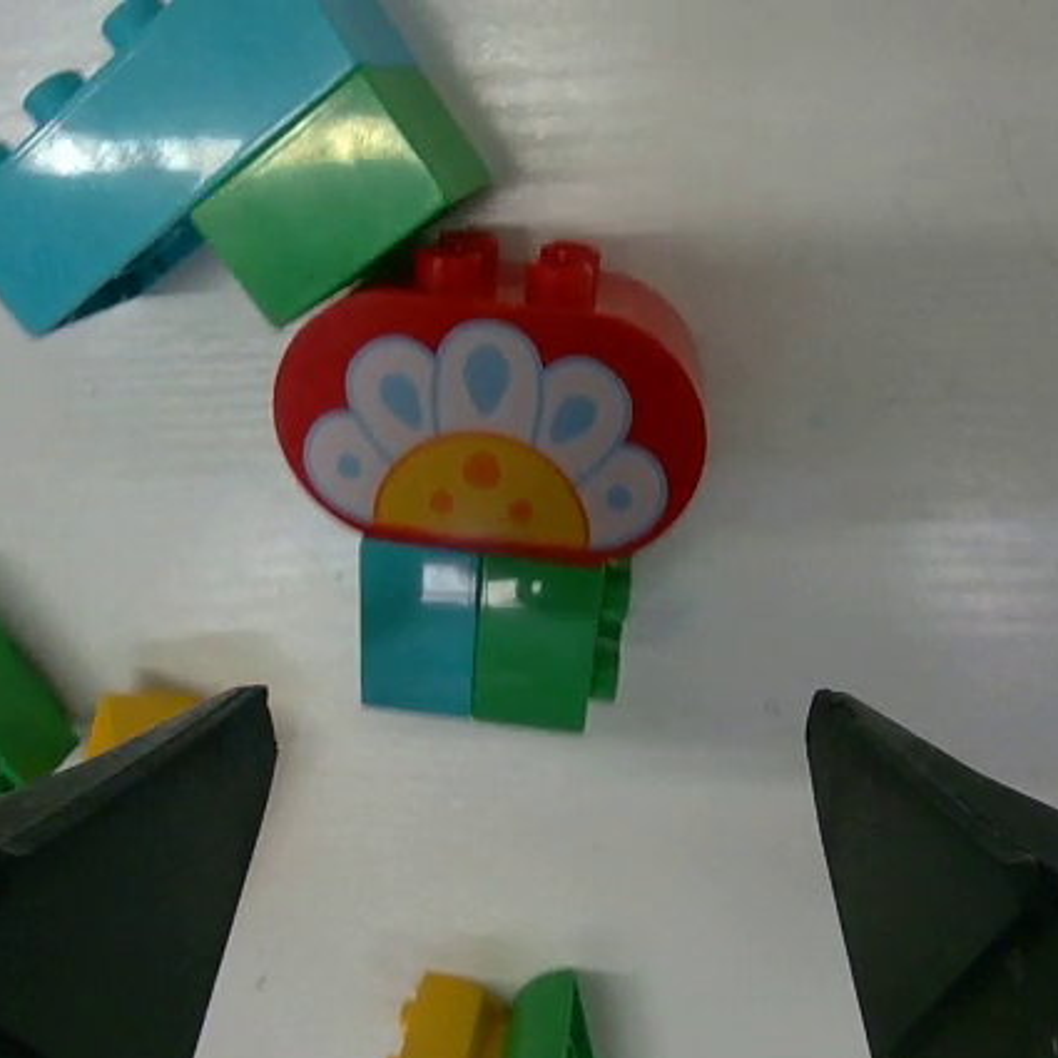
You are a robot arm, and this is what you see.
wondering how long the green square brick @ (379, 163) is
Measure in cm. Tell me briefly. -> I'd guess 4.0cm.
